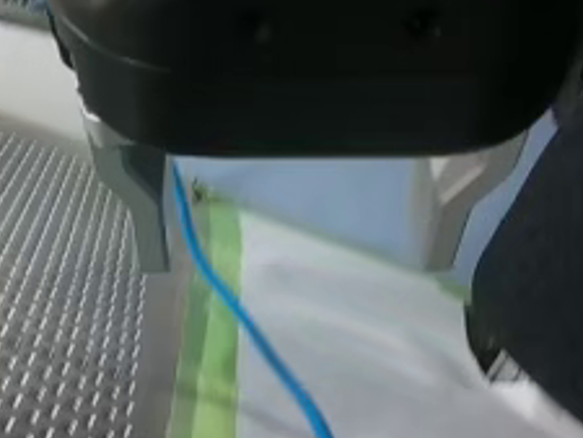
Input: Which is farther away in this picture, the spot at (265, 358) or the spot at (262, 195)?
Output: spot at (262, 195)
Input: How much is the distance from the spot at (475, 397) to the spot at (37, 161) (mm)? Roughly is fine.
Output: 442
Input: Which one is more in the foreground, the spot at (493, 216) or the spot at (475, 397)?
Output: spot at (475, 397)
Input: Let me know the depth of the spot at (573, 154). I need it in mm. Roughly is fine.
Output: 781
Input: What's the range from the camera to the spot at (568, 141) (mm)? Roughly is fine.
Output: 797
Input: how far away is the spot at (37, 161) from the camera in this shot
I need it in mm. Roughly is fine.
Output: 703
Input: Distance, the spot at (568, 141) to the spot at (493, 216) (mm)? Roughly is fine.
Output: 288
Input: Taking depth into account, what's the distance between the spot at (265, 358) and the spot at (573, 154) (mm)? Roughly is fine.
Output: 398
